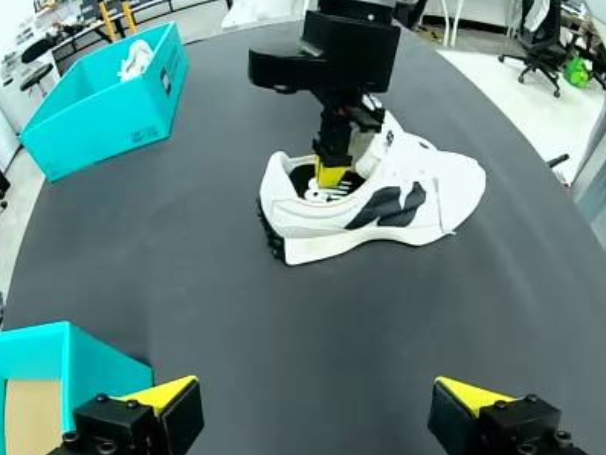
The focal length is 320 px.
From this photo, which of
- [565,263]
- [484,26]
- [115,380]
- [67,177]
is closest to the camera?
[115,380]

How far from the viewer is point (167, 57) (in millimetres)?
580

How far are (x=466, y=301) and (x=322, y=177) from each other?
0.686 feet

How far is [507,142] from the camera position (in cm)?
48.6

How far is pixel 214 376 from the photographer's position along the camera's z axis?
29.5cm

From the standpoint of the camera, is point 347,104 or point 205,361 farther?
point 205,361

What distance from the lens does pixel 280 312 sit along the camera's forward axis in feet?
1.096

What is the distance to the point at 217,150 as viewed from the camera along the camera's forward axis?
50.7cm

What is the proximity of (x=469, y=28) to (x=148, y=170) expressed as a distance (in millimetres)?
3988

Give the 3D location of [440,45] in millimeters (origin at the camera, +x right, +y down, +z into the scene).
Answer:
(1272, -1789, 2535)

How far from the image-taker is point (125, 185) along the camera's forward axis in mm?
483

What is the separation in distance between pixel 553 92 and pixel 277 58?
3.194 metres

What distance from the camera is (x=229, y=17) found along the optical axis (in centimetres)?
230.2

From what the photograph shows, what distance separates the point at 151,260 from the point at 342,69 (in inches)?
12.64

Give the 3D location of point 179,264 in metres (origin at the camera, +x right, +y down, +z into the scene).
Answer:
(-0.155, 0.044, 0.380)

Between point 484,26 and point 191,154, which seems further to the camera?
point 484,26

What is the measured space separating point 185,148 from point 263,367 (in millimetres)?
390

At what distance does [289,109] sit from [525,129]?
1958mm

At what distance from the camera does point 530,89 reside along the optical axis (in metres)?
2.086

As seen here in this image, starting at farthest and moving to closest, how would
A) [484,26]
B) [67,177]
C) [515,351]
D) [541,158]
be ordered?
[484,26]
[67,177]
[541,158]
[515,351]

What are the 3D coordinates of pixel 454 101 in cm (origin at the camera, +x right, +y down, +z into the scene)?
(29.8, -26.1, 56.4)

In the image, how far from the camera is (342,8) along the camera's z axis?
203 millimetres
